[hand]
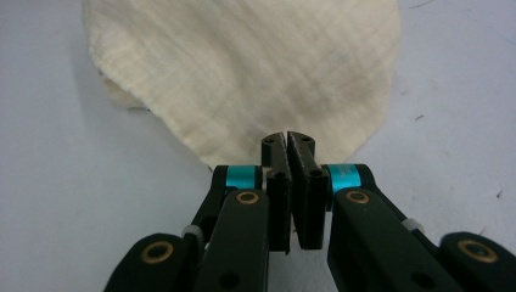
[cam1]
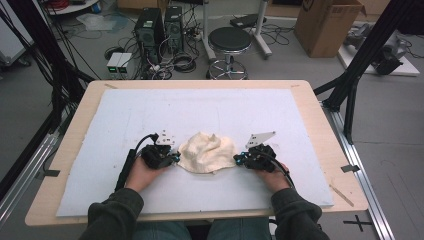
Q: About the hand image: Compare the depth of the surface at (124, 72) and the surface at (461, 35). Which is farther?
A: surface at (461, 35)
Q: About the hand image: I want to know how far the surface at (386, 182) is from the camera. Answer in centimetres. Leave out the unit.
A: 10.7
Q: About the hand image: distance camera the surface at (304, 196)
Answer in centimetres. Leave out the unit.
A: 7.2
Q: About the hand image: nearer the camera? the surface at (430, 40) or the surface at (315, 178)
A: surface at (315, 178)
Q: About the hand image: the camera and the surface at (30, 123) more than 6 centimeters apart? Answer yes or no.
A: Yes
